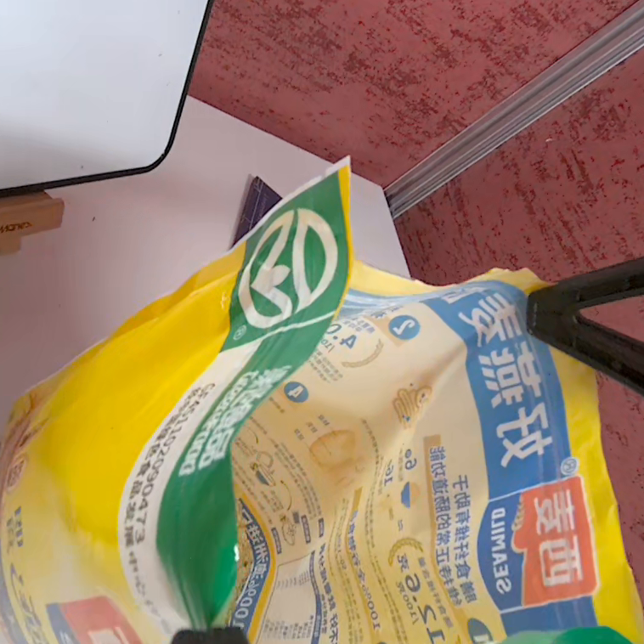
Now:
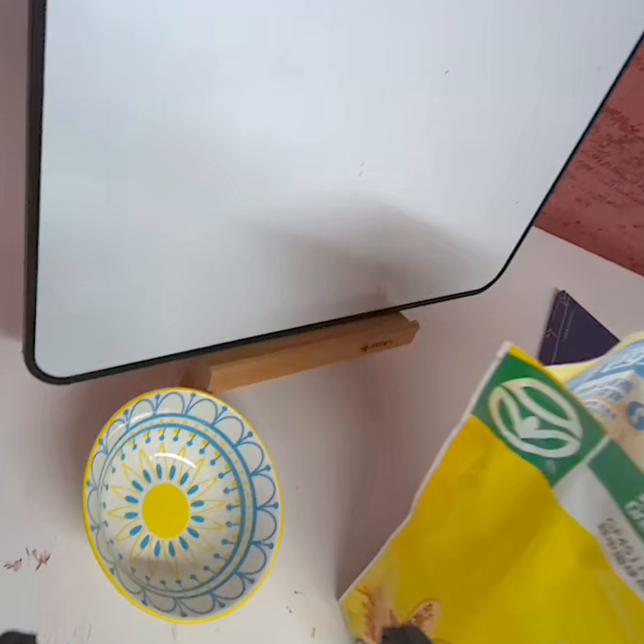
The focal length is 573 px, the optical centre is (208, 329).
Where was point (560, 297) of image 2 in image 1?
[254, 184]
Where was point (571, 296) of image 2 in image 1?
[265, 183]
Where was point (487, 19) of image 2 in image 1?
out of view
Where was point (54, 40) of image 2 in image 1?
out of view
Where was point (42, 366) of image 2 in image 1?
out of view
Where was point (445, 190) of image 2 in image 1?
[47, 23]
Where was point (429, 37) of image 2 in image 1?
out of view
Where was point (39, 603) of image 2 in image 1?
out of view
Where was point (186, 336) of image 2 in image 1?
out of view
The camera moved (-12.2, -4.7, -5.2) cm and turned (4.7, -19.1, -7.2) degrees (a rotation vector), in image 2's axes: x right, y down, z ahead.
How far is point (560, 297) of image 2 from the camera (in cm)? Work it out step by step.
Match in image 1: (254, 184)
Lens distortion: small, but non-square pixels can throw off triangulation
Depth ~ 62.9 cm
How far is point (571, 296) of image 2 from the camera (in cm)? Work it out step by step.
Match in image 1: (265, 183)
Lens distortion: small, but non-square pixels can throw off triangulation
Depth ~ 63.0 cm
